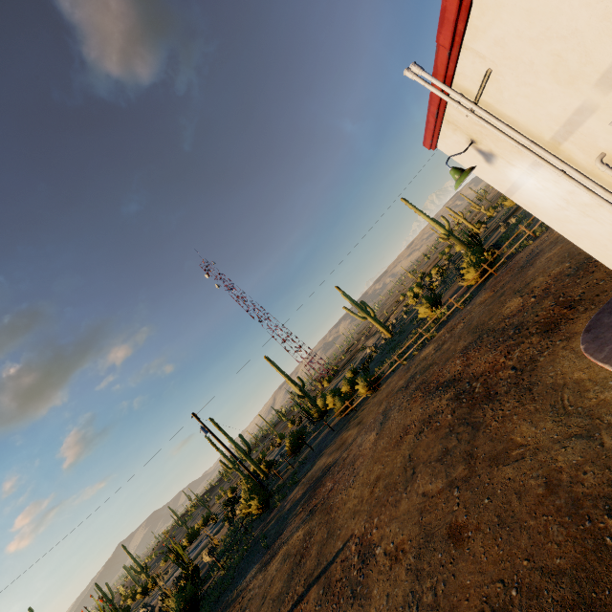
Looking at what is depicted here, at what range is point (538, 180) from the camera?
4582 millimetres

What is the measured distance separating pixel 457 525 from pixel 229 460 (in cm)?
4260

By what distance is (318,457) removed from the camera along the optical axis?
2020 centimetres

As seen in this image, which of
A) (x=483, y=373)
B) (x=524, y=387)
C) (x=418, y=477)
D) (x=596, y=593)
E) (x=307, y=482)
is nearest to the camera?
(x=596, y=593)

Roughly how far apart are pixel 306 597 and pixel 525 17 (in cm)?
1161

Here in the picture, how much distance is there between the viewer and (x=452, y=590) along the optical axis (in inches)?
183

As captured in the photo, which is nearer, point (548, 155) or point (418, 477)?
point (548, 155)

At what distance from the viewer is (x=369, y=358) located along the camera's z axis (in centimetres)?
3672

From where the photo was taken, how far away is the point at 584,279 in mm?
8117

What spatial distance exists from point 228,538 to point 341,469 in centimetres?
1555

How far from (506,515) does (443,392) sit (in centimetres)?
572

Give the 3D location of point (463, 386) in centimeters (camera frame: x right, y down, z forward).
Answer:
(483, 248, 939)

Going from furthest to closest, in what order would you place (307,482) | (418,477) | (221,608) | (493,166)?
(307,482) → (221,608) → (418,477) → (493,166)

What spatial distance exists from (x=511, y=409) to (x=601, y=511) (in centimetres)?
299

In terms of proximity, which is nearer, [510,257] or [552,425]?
[552,425]

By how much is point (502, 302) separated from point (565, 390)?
7.22m

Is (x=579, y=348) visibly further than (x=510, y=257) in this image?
No

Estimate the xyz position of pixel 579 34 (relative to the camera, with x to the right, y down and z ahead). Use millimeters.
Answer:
(2142, -2127, 2400)

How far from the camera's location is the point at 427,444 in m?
8.60

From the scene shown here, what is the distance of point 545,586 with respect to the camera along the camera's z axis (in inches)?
142

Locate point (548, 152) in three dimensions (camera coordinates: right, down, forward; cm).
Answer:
(295, -187, 372)

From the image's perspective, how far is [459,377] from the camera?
10.2 m

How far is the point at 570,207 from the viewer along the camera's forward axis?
4.62 metres
